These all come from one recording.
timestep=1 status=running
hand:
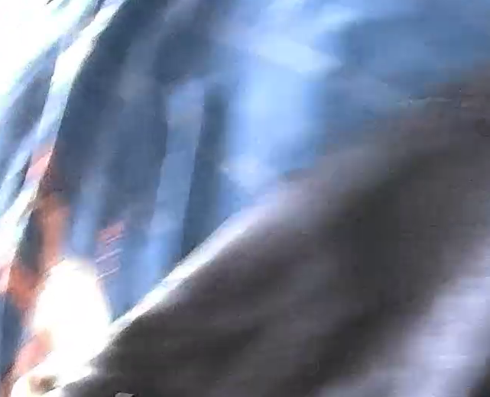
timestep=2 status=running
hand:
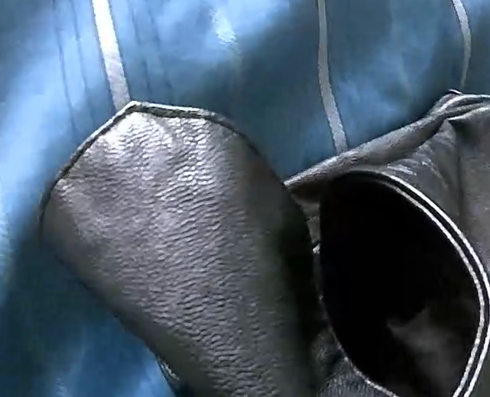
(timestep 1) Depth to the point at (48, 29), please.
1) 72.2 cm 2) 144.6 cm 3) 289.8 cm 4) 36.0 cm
4
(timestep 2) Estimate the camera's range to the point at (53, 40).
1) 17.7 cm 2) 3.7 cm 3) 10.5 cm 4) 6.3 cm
3
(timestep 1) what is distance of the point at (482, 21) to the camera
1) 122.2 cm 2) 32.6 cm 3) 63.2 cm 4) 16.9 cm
4
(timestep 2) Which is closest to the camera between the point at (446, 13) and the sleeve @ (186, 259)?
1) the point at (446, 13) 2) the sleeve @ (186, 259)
2
